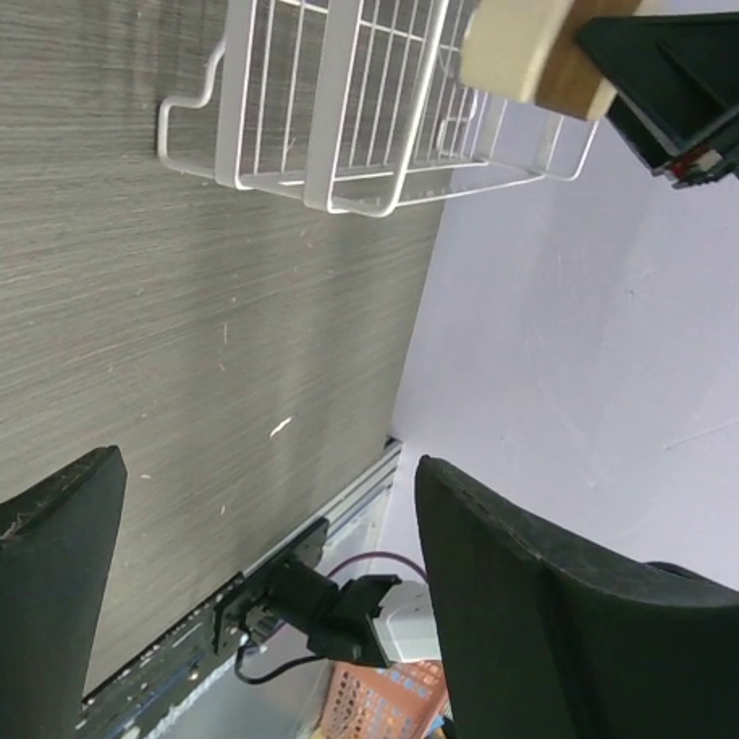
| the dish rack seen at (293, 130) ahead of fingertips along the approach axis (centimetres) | 32.7 |
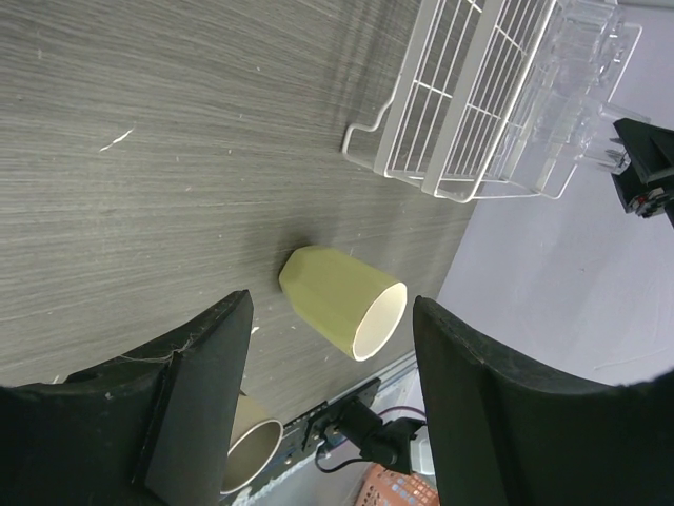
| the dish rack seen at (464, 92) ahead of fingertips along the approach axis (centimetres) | 22.2 |
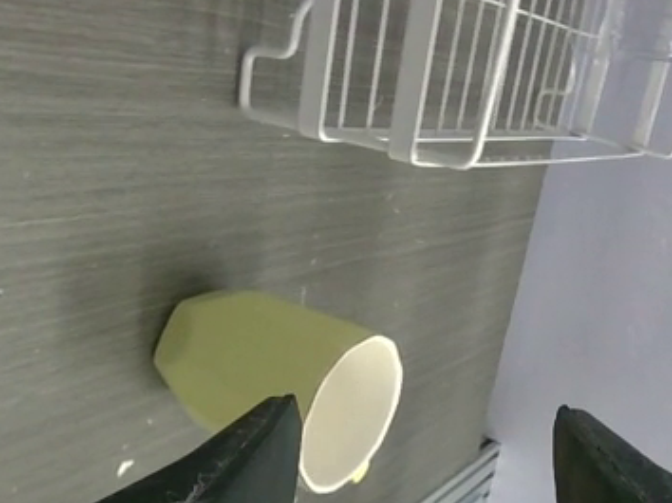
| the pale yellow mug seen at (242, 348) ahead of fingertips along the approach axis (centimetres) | 13.7 |
